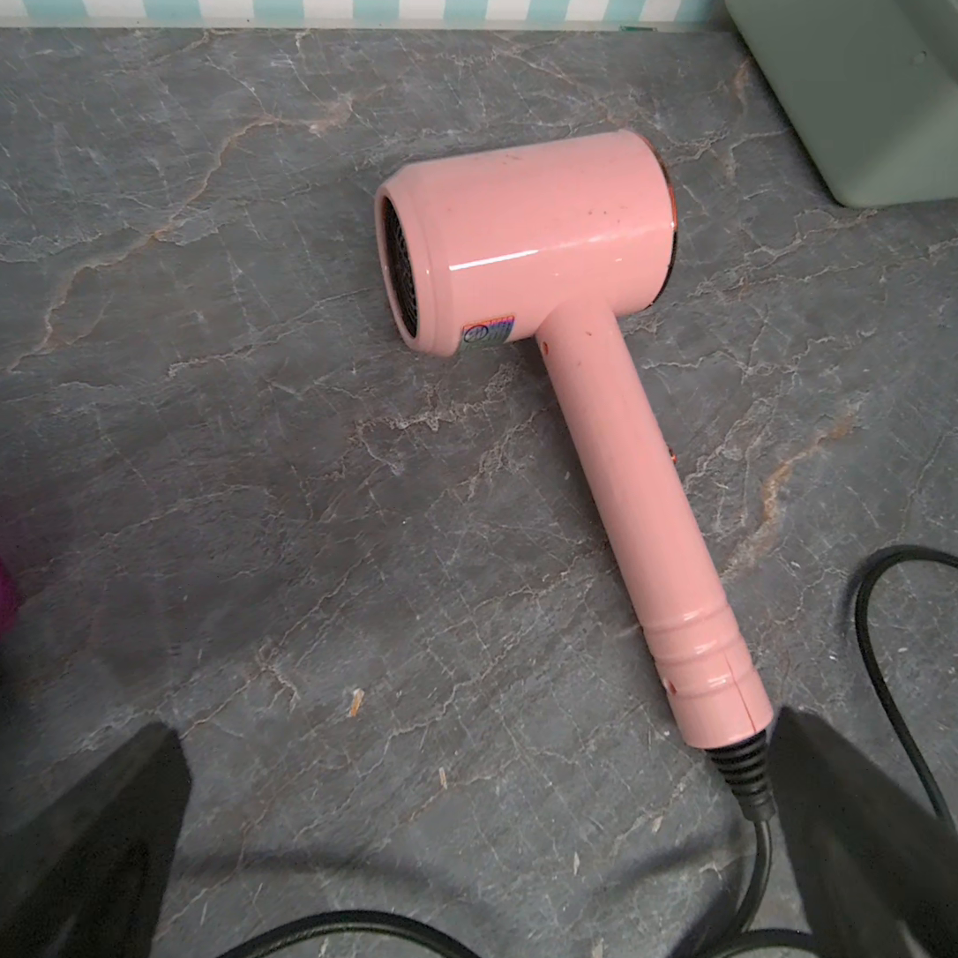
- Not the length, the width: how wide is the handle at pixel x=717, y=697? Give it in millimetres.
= 33
